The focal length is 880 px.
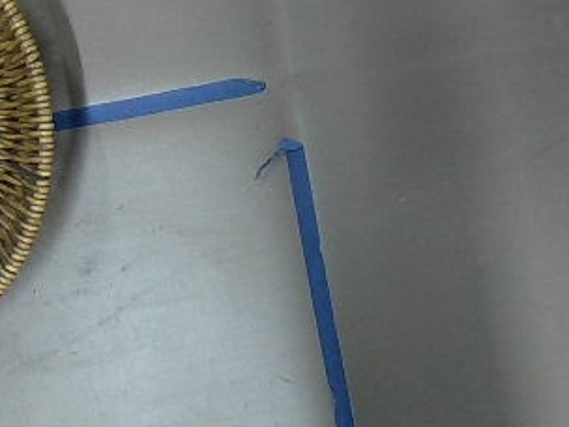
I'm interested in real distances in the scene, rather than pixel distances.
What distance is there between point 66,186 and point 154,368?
107 mm

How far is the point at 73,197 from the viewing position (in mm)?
460

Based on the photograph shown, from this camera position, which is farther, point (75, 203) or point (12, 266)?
point (75, 203)

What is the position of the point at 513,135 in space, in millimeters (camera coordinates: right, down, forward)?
(121, -41, 455)

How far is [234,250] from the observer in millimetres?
464

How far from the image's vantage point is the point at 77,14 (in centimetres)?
44.7

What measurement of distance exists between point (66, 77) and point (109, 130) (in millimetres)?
34

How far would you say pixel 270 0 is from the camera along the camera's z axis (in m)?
0.445

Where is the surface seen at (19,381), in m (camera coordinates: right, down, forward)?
(-0.141, 0.090, 0.474)

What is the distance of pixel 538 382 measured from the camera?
47.5 centimetres

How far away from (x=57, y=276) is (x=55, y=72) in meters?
0.106

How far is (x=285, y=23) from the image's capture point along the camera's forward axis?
447 mm

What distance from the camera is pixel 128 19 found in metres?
0.447

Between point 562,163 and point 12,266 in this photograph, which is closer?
point 12,266

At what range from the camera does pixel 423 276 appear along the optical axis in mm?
466

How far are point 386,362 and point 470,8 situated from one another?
0.632 ft

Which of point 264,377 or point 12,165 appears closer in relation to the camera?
point 12,165

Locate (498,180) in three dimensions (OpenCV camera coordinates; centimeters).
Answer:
(11.4, -1.7, 45.9)

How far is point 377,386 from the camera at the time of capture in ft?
1.558

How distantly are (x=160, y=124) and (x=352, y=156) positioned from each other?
0.331 feet

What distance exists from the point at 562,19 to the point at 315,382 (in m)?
0.232
